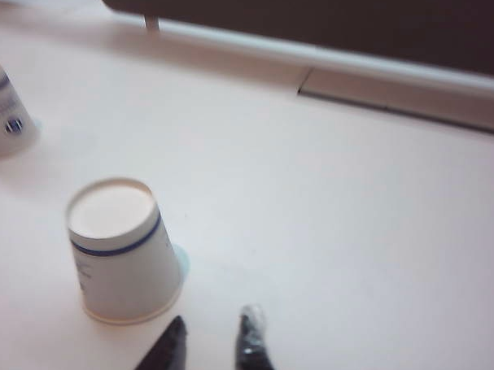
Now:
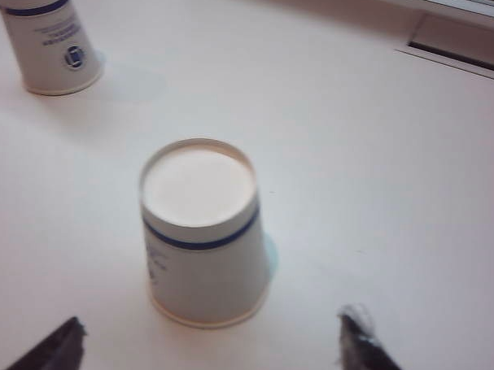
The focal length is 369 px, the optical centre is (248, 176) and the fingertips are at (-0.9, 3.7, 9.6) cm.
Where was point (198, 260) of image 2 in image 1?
[113, 265]
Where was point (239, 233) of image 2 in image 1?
[143, 241]
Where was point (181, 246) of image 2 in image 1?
[99, 255]
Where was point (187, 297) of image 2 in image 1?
[110, 298]
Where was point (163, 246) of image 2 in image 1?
[87, 258]
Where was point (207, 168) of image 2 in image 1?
[118, 198]
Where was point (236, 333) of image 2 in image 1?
[153, 325]
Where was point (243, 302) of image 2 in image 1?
[157, 297]
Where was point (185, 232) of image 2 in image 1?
[100, 242]
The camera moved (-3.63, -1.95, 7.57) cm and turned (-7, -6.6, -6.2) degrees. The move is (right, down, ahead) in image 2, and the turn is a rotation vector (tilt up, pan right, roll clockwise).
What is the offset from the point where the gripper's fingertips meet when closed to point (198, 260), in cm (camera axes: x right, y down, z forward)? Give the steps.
Same point in image 1: (113, 265)
Lens distortion: small
Without the rotation = (113, 265) rotated by (7, 6.6, 6.2) degrees = (156, 204)
Parallax in y = 204 − 260 = -56 px
Pixels from centre = 204 − 176 = 28 px
Depth = (focal length × move down − pixels from centre × move ahead) / parallax = (369 × (-1.95) − 28 × 7.57) / (-56) = (-719.55 − 211.96) / (-56) = -931.51 / (-56) = 16.6 cm
Right of the camera = (x − centre x) × depth / focal length = (198 − 248) × 16.6 / 369 = -2.2 cm
Down from the camera = (y − centre y) × depth / focal length = (260 − 176) × 16.6 / 369 = 3.8 cm
From the fingertips = (right, down, depth) − fingertips = (-2.2, 3.8, 16.6) − (-0.9, 3.7, 9.6) = (-1.3, 0.1, 7.0) cm
Between the fingers? no
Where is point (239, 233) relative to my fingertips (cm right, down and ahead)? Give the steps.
Same point in image 1: (143, 241)
Lens distortion: small
Without the rotation = (143, 241) rotated by (7, 6.6, 6.2) degrees = (185, 185)
Parallax in x = 185 − 239 = -54 px
Pixels from centre = 185 − 248 = -63 px
Depth = (focal length × move right − pixels from centre × move ahead) / parallax = (369 × (-3.63) − (-63) × 7.57) / (-54) = (-1339.47 − (-476.91)) / (-54) = -862.56 / (-54) = 16.0 cm
Right of the camera = (x − centre x) × depth / focal length = (239 − 248) × 16.0 / 369 = -0.4 cm
Down from the camera = (y − centre y) × depth / focal length = (233 − 176) × 16.0 / 369 = 2.5 cm
From the fingertips = (right, down, depth) − fingertips = (-0.4, 2.5, 16.0) − (-0.9, 3.7, 9.6) = (0.5, -1.2, 6.4) cm
Between the fingers? no
